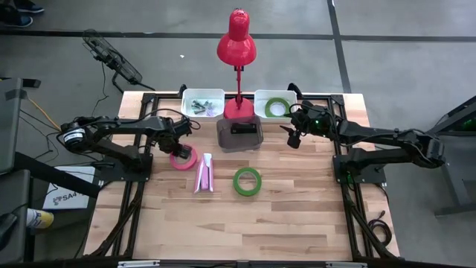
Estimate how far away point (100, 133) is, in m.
0.690
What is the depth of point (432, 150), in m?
0.687
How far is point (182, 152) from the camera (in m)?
0.976
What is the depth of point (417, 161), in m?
0.702
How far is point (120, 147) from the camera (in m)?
0.861
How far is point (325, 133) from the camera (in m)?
0.834
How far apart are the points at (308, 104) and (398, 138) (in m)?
0.320
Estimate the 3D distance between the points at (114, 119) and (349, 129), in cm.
75.1
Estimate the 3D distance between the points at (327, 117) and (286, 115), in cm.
21.3
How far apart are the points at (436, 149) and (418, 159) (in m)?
0.056
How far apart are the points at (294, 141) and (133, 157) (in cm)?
61.1
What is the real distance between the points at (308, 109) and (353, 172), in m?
0.307
